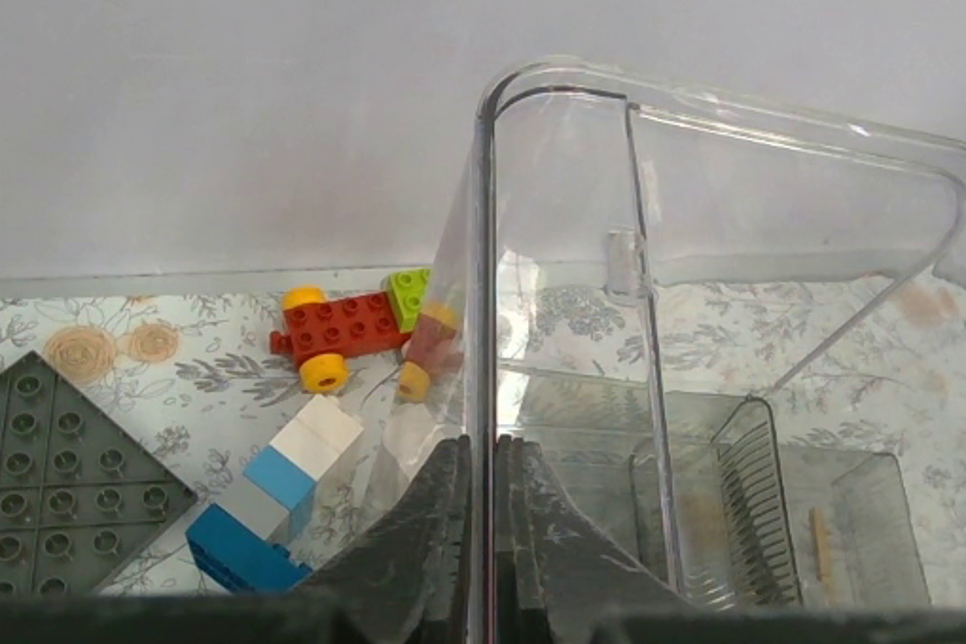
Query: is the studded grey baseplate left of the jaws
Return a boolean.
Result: true
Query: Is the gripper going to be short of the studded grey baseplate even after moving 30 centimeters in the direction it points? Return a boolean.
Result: false
